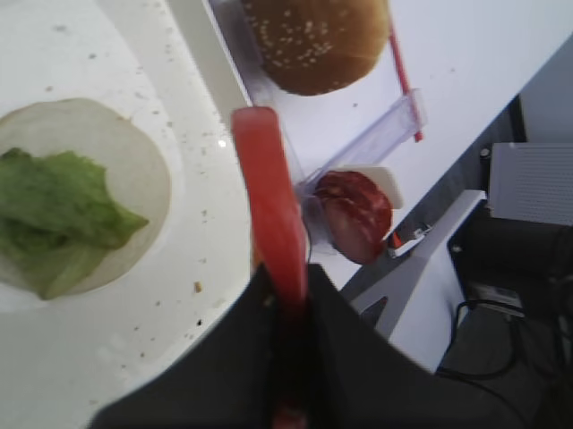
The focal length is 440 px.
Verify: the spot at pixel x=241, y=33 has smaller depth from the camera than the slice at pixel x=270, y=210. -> No
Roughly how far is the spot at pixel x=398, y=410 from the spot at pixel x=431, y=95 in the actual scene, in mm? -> Just about 412 millimetres.
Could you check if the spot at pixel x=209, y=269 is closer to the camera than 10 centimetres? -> No
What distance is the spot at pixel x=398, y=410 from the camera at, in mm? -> About 54 millimetres from the camera.
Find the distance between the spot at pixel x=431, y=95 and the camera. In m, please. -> Roughly 0.427 metres.
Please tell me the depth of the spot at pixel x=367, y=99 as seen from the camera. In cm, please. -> 36.8 centimetres from the camera.
